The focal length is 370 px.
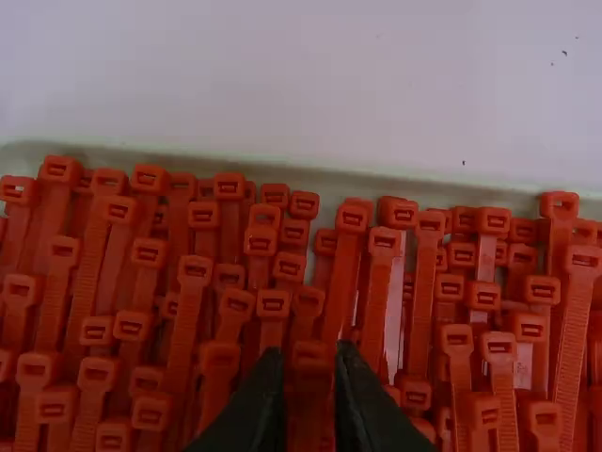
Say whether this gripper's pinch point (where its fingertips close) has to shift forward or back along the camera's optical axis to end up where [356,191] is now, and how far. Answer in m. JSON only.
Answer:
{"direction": "forward", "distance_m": 0.022}

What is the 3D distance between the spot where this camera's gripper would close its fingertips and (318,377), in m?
0.009

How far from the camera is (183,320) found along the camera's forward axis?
0.10 metres

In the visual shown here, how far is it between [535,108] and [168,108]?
134 millimetres

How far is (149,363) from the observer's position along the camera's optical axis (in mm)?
103

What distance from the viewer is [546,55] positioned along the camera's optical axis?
0.14 metres

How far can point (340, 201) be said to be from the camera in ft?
0.39

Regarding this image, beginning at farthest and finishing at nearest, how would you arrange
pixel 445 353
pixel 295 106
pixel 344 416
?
1. pixel 295 106
2. pixel 445 353
3. pixel 344 416

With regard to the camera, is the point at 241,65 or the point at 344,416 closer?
the point at 344,416

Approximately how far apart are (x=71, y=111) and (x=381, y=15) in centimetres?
11.8

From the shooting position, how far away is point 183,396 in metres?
0.10

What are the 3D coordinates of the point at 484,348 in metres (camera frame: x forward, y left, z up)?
(0.102, -0.049, -0.033)

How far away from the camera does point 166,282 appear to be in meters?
0.11

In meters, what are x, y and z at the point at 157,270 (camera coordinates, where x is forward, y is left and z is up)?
(0.105, 0.044, -0.012)

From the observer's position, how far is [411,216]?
11.1 cm

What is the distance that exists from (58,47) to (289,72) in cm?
8.2

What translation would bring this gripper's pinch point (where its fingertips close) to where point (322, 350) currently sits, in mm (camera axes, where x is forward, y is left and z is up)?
(8, -3, 1)

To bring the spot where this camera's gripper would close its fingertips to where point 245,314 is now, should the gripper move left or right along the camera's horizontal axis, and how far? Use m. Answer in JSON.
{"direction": "left", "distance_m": 0.018}

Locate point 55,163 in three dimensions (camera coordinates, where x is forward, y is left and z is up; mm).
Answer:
(109, 76, 20)

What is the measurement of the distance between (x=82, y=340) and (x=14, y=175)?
5.4cm

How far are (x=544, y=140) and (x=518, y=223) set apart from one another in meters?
0.04

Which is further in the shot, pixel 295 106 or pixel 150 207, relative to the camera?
pixel 295 106

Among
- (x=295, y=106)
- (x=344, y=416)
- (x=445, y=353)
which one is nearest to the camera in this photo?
(x=344, y=416)

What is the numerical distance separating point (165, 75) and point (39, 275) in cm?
7.7

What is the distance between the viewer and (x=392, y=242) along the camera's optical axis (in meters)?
0.11

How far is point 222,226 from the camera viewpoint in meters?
0.11

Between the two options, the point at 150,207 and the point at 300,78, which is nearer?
the point at 150,207
